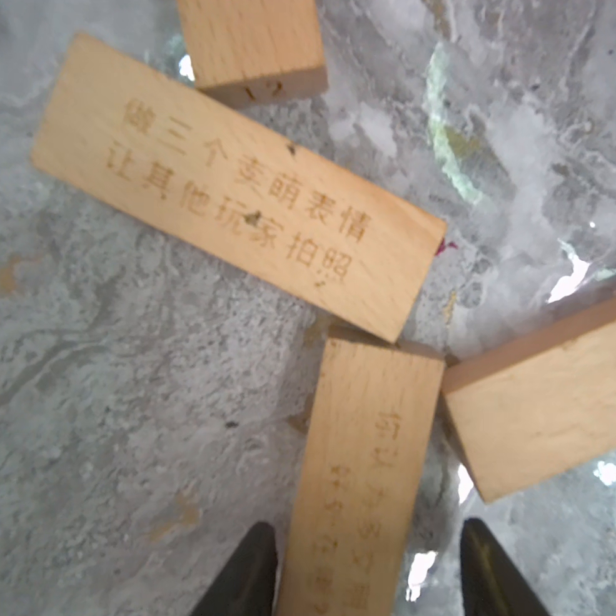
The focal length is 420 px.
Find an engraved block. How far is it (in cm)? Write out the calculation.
Pixel: (362, 484)
Edges: (294, 502), (409, 527)
Span in pixels = √((409 - 294)² + (527 - 502)²) = 118 px
True span ≈ 2.5 cm
Depth = focal length · true span / span in pixels = 420 · 2.5 / 118 = 8.9 cm
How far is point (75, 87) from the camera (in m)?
0.075
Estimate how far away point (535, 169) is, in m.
0.096
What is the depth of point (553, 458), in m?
0.088
